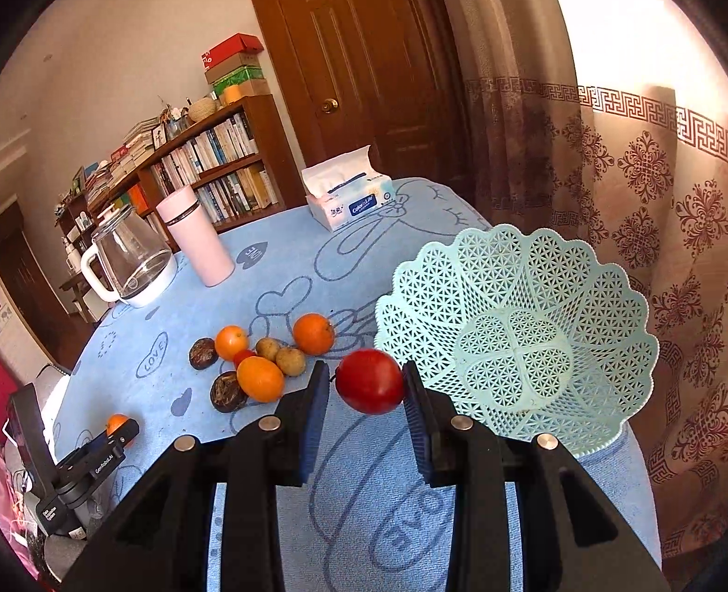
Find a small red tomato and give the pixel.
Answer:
[243,356]

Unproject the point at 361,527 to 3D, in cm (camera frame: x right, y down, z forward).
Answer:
(-0.1, 14.8, 13.9)

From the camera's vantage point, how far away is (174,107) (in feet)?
3.131

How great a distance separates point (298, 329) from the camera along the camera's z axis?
0.251 metres

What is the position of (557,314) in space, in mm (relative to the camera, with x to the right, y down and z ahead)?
(177, 17, 219)

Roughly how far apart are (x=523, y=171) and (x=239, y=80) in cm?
116.1

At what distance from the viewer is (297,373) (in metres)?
0.244

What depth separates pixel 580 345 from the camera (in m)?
0.188

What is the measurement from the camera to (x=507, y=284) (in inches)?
9.90

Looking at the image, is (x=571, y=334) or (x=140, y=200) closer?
(x=571, y=334)

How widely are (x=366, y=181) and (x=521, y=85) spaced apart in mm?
608

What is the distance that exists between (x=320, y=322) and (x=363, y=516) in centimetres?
16.4

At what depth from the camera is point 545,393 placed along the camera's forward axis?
0.175 metres

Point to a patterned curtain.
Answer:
(645, 178)

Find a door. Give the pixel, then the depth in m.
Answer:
[361,77], 0.961 m

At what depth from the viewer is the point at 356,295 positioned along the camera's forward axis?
312 mm

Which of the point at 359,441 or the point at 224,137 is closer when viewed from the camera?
the point at 359,441

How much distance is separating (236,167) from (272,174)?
18.1 cm

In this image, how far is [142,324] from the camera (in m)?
0.389

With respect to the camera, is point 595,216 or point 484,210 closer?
point 595,216

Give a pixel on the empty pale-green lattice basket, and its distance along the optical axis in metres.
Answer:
[519,337], 0.216 metres
